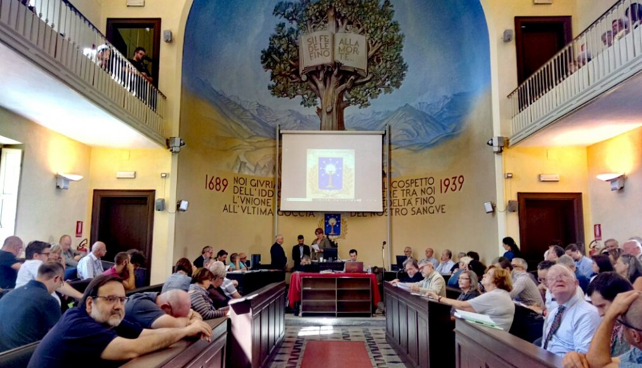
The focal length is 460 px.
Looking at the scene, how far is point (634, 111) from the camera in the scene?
20.4 ft

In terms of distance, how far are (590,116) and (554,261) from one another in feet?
9.79

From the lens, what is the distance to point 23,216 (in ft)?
22.2

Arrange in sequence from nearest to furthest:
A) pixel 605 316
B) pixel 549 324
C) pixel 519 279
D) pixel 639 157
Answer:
pixel 605 316, pixel 549 324, pixel 519 279, pixel 639 157

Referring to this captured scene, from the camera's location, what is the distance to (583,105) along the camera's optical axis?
611 centimetres

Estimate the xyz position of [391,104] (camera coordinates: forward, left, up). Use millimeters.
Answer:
(11562, -1780, 2022)

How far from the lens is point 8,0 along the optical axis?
446 cm

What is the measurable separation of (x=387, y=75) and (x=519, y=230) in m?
5.25

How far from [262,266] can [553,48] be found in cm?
759

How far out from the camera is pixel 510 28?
8.71 m

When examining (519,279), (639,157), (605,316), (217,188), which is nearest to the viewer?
(605,316)

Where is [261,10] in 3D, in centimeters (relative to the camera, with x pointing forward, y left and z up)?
(1113, 145, 424)

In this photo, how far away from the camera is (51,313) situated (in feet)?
9.73

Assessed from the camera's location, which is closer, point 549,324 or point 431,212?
point 549,324

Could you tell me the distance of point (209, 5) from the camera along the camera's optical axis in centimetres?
977

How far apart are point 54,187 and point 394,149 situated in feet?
24.4

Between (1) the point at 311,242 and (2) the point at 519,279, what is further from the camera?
(1) the point at 311,242

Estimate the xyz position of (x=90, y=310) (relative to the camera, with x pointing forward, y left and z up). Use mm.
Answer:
(2096, 1061, -582)

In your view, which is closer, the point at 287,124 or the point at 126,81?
the point at 126,81

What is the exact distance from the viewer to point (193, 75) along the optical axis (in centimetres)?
943

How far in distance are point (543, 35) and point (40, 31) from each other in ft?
28.2

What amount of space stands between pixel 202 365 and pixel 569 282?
86.0 inches

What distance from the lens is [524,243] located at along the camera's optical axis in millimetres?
8094
